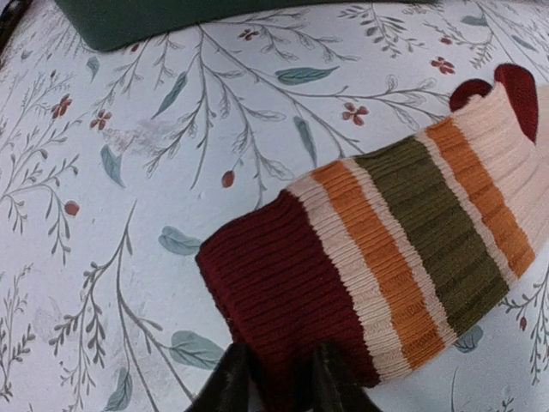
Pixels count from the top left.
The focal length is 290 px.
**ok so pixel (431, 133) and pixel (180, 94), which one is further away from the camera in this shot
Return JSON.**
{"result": "pixel (180, 94)"}

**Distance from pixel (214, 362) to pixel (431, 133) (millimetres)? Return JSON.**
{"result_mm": 131}

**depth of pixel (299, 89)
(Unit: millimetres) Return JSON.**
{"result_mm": 143}

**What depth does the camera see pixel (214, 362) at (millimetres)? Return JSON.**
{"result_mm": 99}

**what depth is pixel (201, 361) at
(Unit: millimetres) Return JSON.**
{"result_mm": 99}

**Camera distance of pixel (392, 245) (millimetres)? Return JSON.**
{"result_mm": 97}

